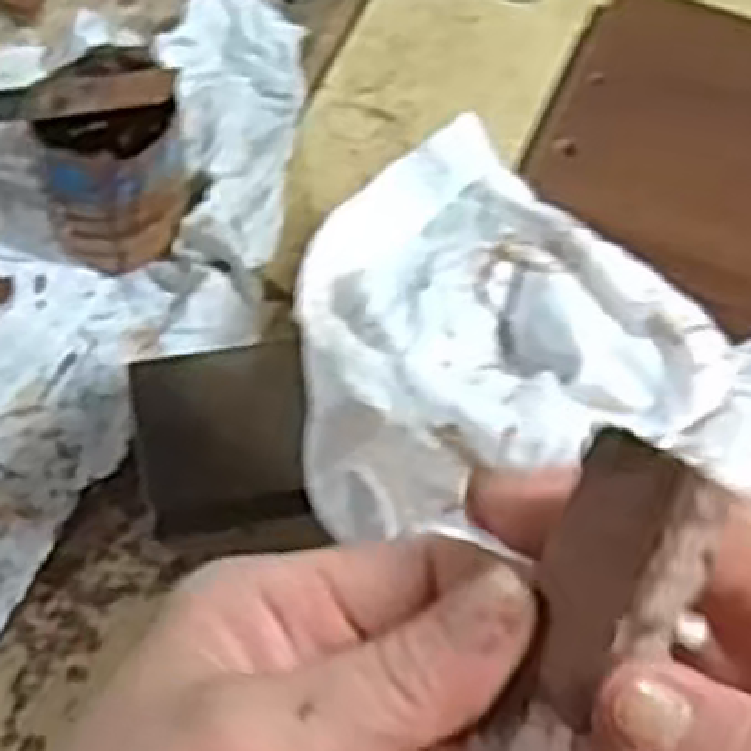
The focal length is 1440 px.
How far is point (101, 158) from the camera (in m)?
0.609
